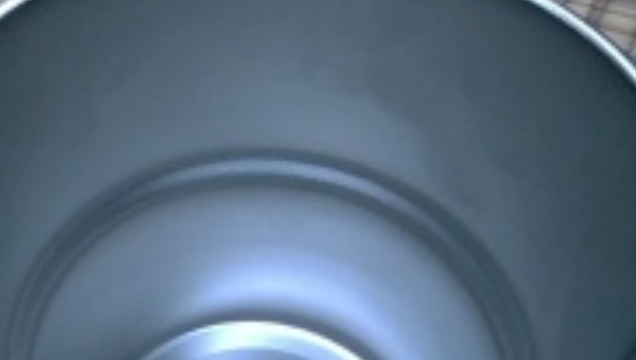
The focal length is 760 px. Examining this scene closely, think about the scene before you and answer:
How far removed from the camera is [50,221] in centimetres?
9.3

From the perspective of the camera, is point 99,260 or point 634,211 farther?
point 99,260

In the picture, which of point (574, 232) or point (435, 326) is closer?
point (574, 232)

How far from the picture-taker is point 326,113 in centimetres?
10.4

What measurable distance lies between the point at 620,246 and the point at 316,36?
4.3cm

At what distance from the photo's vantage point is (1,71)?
0.260ft

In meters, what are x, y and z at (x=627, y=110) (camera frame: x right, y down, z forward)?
(0.030, -0.007, 0.081)

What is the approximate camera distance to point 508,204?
0.097m

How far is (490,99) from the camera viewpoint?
0.095 metres

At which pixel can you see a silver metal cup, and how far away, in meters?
[284, 263], 0.118 meters

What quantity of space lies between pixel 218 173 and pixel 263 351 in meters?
0.033

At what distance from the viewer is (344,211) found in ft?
0.367

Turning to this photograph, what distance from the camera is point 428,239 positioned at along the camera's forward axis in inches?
4.20

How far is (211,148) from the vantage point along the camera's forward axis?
0.106 m

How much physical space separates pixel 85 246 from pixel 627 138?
66mm

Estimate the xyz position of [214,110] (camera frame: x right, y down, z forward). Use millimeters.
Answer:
(-14, -9, 102)

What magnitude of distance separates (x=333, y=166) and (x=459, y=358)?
0.031 meters
